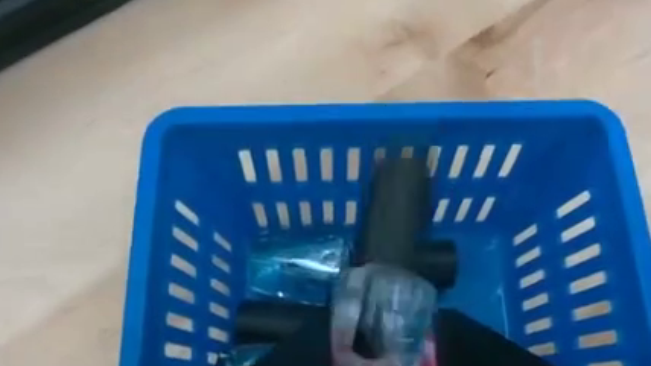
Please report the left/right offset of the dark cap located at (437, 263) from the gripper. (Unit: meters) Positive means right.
0.013
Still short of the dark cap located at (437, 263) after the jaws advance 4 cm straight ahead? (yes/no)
no
